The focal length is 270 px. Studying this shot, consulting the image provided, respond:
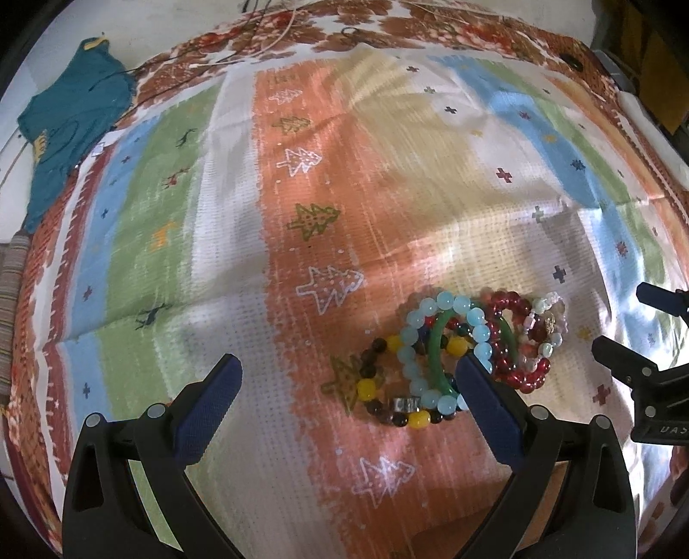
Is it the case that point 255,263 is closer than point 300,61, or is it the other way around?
point 255,263

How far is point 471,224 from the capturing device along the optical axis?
0.186 metres

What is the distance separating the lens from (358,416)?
0.150 metres

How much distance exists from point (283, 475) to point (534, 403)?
7.13 inches

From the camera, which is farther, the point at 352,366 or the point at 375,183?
the point at 375,183

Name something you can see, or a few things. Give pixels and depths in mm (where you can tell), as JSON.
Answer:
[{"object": "striped cushion", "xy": [8, 293]}, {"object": "teal garment", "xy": [72, 125]}, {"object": "gold charm", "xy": [549, 324], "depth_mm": 160}, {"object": "green bangle", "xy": [435, 348]}, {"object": "striped cloth", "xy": [241, 240], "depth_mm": 199}, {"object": "floral bedspread", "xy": [452, 34]}]

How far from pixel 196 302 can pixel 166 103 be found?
45.2 cm

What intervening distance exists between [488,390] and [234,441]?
0.153 m

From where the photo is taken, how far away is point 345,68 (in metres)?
0.303

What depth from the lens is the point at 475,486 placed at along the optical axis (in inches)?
4.99

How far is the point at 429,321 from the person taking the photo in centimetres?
16.3

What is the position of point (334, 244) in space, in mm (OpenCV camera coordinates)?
(-11, -29, 194)

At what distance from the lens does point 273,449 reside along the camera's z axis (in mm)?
137

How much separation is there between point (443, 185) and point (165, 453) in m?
0.246

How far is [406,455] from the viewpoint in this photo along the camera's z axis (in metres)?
0.140

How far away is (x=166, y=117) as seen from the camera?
29.7 centimetres

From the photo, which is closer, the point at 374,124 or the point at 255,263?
the point at 255,263

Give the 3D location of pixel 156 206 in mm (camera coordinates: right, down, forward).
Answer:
(-205, -83, 218)
